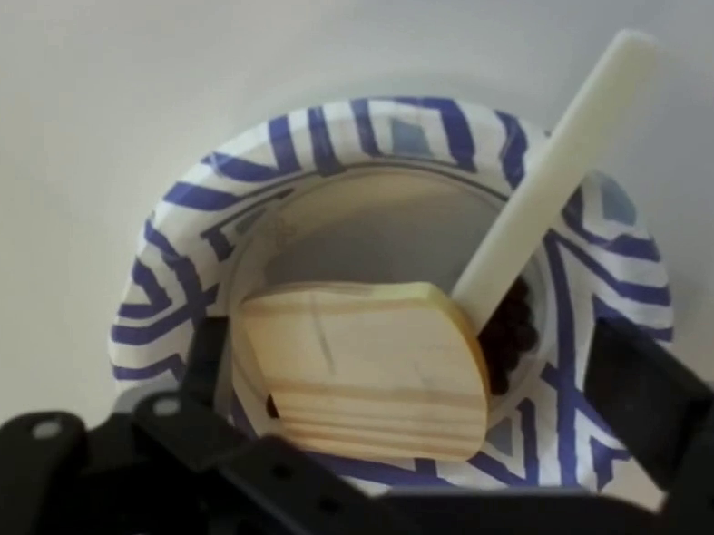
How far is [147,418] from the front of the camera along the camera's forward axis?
10.8 cm

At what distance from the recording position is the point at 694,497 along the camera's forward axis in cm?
9.2

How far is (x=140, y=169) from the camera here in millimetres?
189

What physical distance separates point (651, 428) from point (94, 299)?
0.520 ft

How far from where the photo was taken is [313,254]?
20.4 centimetres

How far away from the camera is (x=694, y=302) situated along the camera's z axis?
215mm

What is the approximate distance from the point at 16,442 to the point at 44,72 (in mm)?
117

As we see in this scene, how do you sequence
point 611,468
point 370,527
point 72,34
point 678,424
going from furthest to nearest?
point 611,468, point 72,34, point 678,424, point 370,527

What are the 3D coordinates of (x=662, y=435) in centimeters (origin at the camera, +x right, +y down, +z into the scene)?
(5.9, 3.3, 13.7)

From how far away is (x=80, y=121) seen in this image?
182 millimetres

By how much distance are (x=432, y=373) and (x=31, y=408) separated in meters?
0.142

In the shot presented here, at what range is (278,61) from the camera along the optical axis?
0.178 m

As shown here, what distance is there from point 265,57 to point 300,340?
80 millimetres

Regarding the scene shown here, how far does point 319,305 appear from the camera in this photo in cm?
18.5

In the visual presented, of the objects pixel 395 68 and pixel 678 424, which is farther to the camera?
pixel 395 68

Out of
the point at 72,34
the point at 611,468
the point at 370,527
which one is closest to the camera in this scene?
the point at 370,527

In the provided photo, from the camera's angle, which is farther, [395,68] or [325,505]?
[395,68]

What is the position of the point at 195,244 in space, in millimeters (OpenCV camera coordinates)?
(-42, -6, 170)

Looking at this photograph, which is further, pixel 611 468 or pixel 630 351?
pixel 611 468

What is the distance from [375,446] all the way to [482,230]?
0.074 meters

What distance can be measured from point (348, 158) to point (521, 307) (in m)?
0.082

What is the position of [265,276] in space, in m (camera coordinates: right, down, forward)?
(-0.029, 0.003, 0.206)

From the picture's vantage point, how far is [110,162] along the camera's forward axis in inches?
7.38
